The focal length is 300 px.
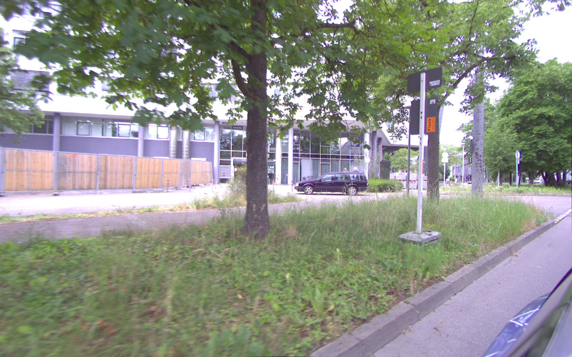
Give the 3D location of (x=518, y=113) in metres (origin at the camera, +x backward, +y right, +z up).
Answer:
(-25.58, 20.48, 5.13)

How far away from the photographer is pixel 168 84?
2784 mm

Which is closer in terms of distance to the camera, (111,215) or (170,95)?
(170,95)

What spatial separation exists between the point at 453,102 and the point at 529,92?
25.6m

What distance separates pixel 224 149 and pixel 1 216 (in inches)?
1258

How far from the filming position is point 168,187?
20728 millimetres

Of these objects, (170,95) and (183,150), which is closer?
(170,95)

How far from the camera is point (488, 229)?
237 inches

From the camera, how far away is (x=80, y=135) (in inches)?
1163

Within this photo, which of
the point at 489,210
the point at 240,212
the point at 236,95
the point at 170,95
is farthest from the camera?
the point at 489,210

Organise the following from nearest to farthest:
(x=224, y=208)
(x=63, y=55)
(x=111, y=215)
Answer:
(x=63, y=55) < (x=224, y=208) < (x=111, y=215)

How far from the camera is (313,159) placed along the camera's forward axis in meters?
34.6

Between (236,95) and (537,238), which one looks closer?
(236,95)

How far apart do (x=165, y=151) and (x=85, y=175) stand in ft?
48.7

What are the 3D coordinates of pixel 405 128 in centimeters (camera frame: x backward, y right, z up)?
(-4537, 1894, 686)

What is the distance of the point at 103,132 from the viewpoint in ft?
98.6

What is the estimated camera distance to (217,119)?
6.46 meters

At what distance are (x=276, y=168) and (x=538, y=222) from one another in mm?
26300

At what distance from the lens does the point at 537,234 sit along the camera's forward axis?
23.6ft

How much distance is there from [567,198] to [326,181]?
15255 mm

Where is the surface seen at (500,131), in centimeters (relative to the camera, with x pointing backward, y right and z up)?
(-2429, 1791, 346)

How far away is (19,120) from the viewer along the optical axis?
21.8m

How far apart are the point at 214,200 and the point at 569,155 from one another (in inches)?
1161
